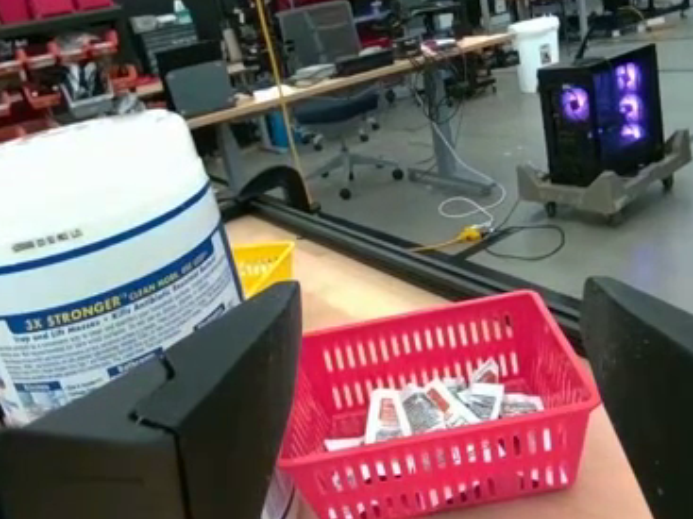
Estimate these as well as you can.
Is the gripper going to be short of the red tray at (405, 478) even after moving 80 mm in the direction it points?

Yes

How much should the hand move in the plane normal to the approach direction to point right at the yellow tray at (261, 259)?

Left 11.4 cm, then down 18.5 cm

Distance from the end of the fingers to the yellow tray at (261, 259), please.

Approx. 44.5 cm

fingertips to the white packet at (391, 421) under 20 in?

Yes

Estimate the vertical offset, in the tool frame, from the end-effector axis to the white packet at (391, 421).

Down 17.3 cm

